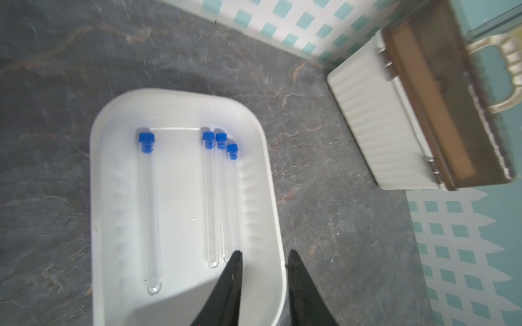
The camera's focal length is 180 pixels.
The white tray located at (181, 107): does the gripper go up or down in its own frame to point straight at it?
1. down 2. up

2. up

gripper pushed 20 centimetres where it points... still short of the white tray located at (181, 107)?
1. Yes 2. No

2. No

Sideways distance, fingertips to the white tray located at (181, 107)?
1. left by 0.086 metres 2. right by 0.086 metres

1. left by 0.086 metres

